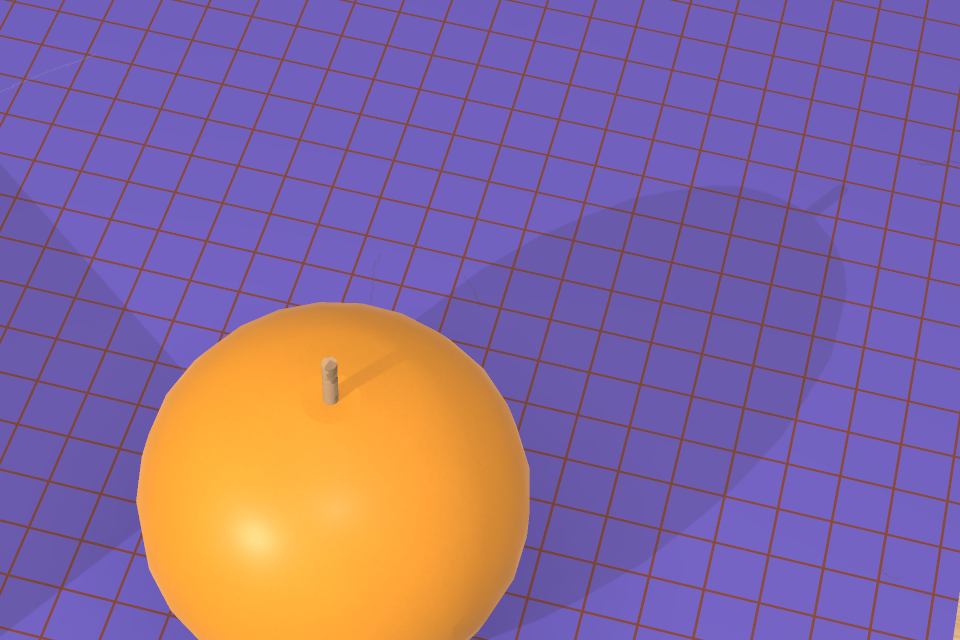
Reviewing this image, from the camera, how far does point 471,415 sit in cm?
34.9

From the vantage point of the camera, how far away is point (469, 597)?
349mm

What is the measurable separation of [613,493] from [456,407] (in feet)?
0.22

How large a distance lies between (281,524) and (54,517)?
0.08 m

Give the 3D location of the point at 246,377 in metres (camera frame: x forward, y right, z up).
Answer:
(0.347, -0.038, -0.009)

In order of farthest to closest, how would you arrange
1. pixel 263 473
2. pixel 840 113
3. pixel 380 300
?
1. pixel 840 113
2. pixel 380 300
3. pixel 263 473

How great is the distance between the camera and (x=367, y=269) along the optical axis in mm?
434

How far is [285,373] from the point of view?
0.35 metres

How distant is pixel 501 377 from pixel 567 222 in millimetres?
41

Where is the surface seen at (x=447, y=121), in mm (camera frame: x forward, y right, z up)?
(457, -7, 43)

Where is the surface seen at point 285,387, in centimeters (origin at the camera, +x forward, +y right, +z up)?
(34.4, -3.1, -1.1)

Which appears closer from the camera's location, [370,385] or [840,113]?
[370,385]

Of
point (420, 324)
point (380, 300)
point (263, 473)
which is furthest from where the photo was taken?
point (380, 300)

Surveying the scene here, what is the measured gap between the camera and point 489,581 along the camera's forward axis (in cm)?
35.1

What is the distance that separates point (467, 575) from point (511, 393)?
3.06 inches

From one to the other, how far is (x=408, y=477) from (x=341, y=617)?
0.03 metres

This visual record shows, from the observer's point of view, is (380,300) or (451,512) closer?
(451,512)

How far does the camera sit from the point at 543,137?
456 mm

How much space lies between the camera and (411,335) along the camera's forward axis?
0.36 metres

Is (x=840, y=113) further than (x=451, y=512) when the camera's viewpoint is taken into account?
Yes

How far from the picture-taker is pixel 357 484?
13.22 inches

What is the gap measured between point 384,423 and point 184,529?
0.120ft

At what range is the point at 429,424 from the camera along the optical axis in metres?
0.34
